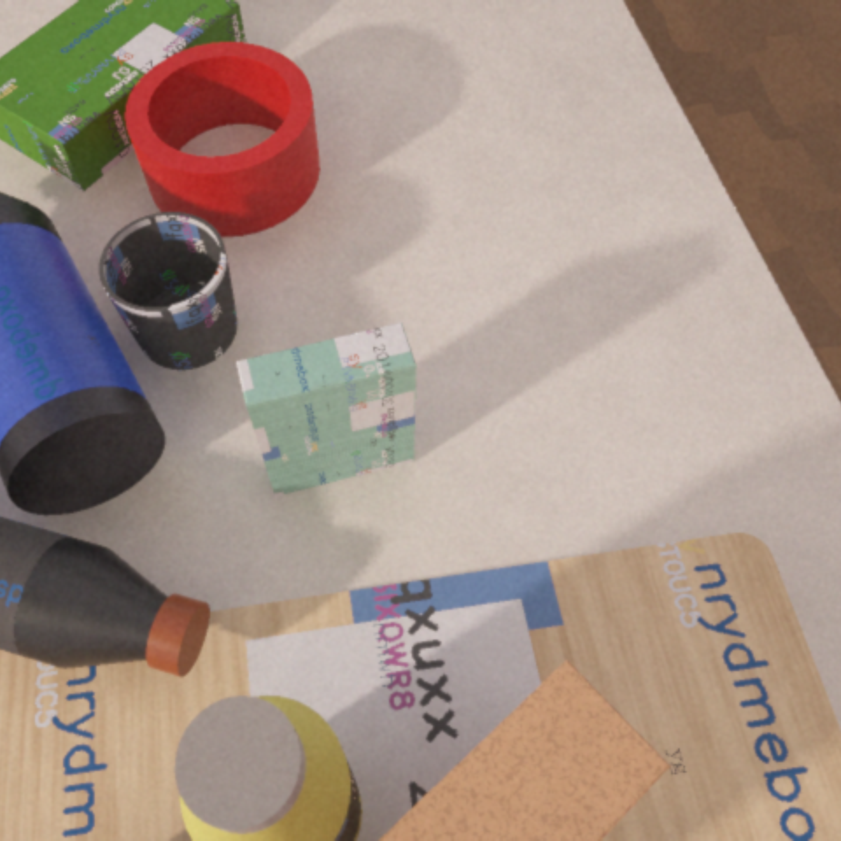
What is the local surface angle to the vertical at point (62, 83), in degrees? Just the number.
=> 90
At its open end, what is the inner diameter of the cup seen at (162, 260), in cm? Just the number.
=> 5
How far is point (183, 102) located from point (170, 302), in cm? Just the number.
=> 13
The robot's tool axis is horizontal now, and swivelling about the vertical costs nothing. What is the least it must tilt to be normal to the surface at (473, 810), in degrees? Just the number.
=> 90
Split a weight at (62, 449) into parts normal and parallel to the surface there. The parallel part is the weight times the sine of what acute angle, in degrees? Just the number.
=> 90
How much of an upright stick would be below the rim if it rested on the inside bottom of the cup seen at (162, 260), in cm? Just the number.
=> 5
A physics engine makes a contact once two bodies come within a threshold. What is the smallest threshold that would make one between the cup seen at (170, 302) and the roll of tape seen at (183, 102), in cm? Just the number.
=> 3
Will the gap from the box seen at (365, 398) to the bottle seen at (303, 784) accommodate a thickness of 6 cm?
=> Yes
